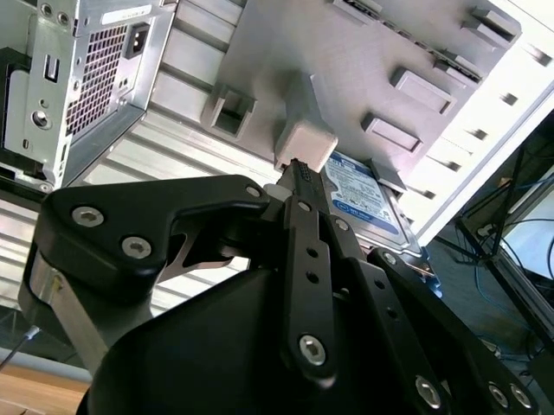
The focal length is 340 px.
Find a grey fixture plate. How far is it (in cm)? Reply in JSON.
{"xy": [283, 38], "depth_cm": 29.2}
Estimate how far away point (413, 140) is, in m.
0.331
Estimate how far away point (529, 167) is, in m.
1.245
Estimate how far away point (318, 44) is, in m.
0.294
